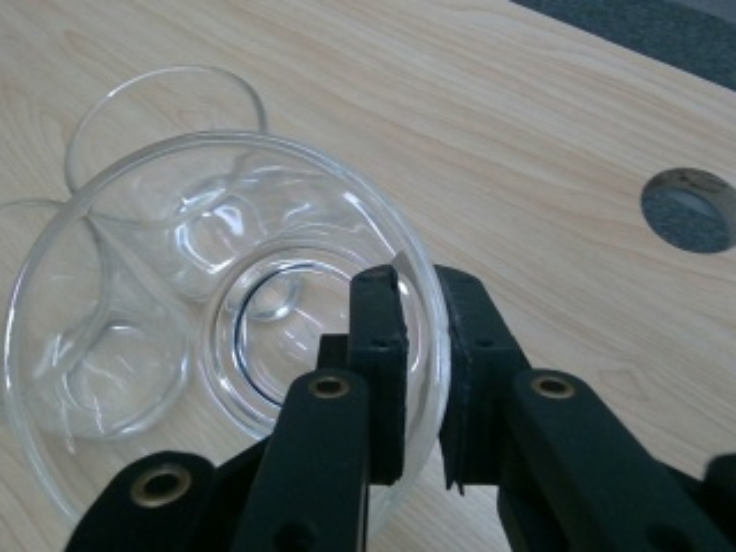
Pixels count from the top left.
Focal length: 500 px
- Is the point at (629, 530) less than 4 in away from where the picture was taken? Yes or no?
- yes
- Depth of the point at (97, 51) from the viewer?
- 33 cm
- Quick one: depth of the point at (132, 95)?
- 31 cm
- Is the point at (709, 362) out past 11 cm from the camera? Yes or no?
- yes
